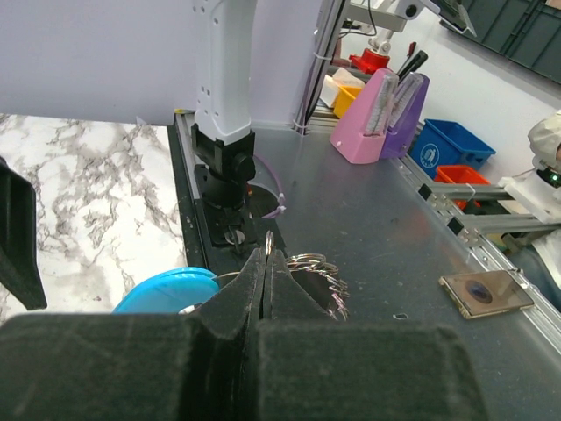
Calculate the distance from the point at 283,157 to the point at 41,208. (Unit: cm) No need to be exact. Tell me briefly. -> Straight-line distance, the point at 283,157 to the point at 41,208: 45cm.
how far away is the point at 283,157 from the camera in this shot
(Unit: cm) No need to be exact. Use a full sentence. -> Measured from the camera, the point at 283,157 is 74cm away.
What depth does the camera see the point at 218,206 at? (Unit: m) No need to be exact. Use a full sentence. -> The camera is separated from the point at 218,206 by 0.55m.
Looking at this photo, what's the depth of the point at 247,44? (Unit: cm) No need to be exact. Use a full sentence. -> From the viewpoint of this photo, the point at 247,44 is 37cm away.
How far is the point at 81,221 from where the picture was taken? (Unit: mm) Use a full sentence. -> Relative to the camera, the point at 81,221 sits at a depth of 474mm.
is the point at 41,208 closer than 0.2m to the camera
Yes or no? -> no
